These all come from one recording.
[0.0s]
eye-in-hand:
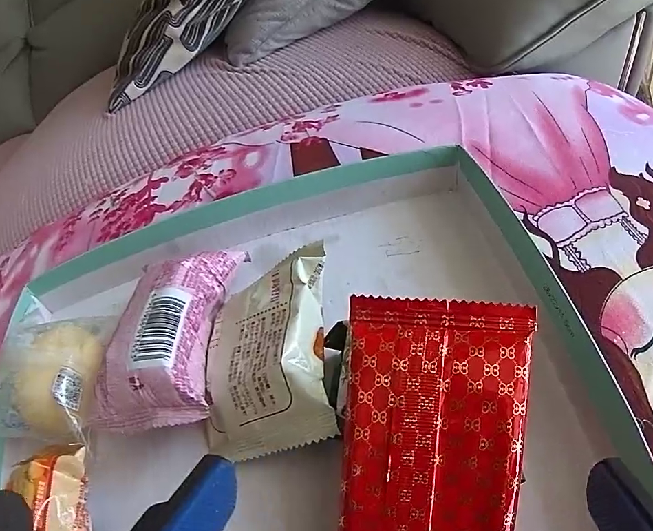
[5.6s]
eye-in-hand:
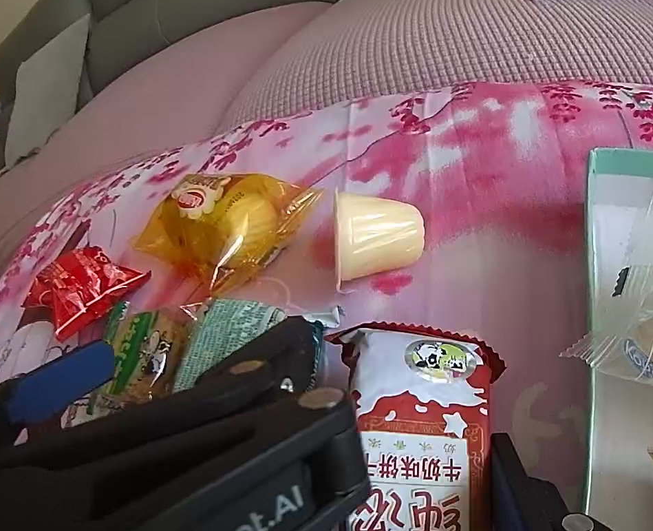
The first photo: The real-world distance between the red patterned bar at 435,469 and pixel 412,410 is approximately 19 mm.
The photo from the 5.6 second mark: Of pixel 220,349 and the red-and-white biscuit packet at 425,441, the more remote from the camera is pixel 220,349.
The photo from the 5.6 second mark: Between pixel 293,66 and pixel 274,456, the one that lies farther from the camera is pixel 293,66.
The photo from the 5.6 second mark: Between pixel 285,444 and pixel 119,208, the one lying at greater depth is pixel 119,208.
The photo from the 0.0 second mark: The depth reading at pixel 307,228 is 236 mm.
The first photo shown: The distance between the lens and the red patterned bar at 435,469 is 110 mm.
